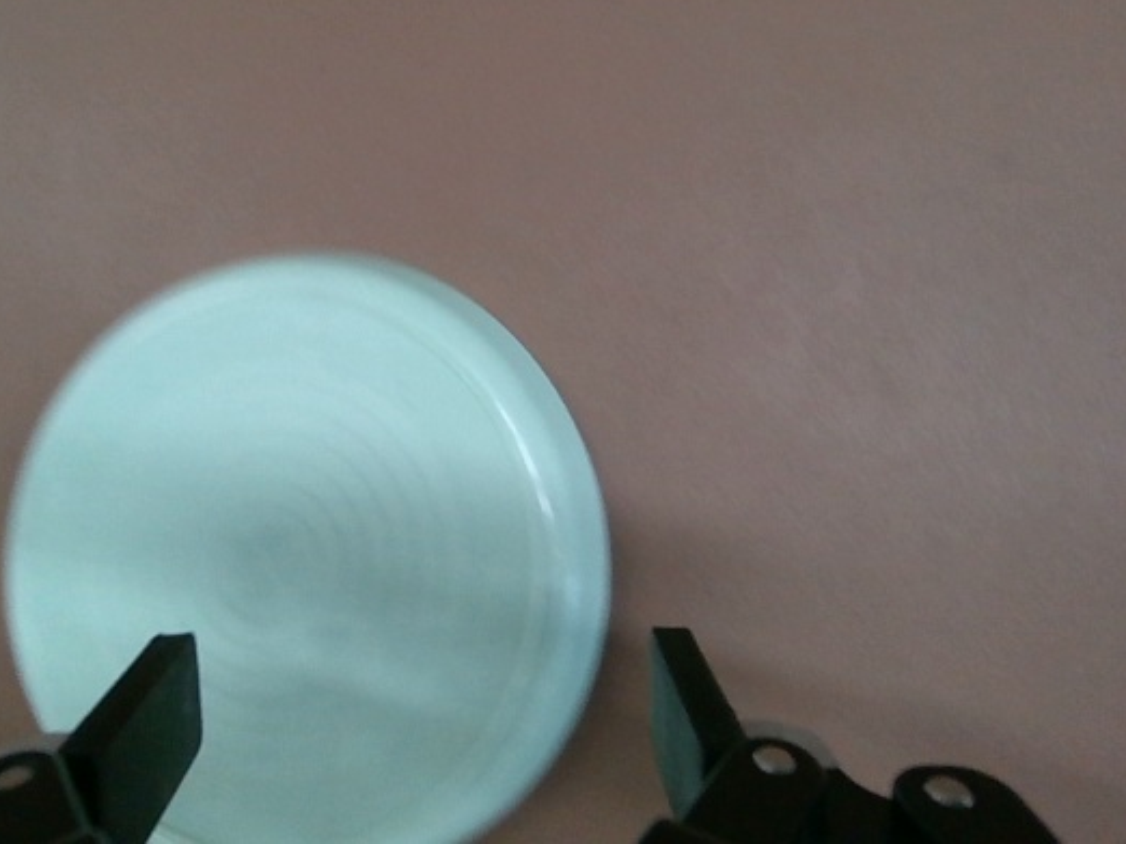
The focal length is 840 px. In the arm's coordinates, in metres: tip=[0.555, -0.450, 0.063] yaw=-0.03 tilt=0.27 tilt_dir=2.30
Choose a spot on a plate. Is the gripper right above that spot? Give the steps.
Plate: at (307, 465)
Where the gripper would land: (476, 600)
Gap right in the picture ≈ -0.047 m
Gap up in the picture ≈ 0.035 m
Picture right, in the arm's axes = (cos(yaw), sin(yaw)) = (cos(-0.03), sin(-0.03)) = (1.000, -0.030)
Picture up, in the arm's axes = (-sin(yaw), cos(yaw)) = (0.030, 1.000)
Move = gap right × picture right + gap up × picture up = -0.047 × (1.000, -0.030) + 0.035 × (0.030, 1.000) = (-0.046, 0.036) m
Goal = tip + move = (0.555, -0.450) + (-0.046, 0.036) = (0.509, -0.414) m
Length of the move = √((-0.046)² + 0.036²) = 0.058 m
Lined up (within 0.02 m)? 0.058 ≥ 0.02, so no
